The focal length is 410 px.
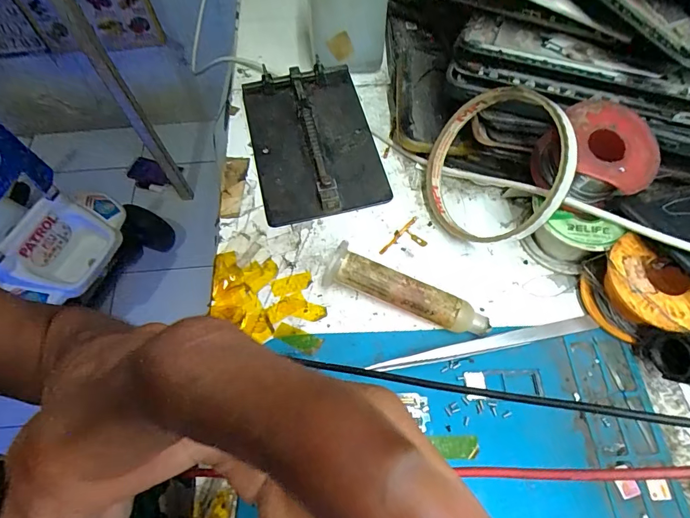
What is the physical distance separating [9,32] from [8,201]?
2.155 feet

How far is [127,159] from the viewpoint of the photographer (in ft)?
5.134

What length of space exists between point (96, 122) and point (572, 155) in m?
1.868

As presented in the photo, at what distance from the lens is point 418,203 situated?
259 mm

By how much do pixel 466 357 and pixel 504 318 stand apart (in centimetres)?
3.4

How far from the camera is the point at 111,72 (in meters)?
1.074

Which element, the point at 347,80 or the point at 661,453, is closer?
the point at 661,453

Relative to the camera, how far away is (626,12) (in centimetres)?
19.7

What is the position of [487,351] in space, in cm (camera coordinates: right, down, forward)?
(7.2, 4.7, 21.0)

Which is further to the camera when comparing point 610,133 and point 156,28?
point 156,28

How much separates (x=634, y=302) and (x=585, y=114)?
0.317 ft

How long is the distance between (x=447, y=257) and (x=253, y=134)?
6.16 inches

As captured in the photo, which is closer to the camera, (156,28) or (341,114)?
(341,114)

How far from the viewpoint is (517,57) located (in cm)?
22.3

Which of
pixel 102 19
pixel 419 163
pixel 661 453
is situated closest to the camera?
pixel 661 453

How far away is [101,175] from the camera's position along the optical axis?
157.5 cm

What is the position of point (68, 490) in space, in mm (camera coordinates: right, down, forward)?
(-45, 38, 67)

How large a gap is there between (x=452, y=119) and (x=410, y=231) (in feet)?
0.228

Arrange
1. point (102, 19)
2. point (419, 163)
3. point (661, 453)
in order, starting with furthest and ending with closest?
point (102, 19), point (419, 163), point (661, 453)

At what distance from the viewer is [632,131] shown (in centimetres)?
20.8

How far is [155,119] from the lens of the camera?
5.656 feet

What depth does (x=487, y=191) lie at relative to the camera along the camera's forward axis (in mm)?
263

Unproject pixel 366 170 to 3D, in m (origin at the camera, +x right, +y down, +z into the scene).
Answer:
(0.014, -0.057, 0.267)
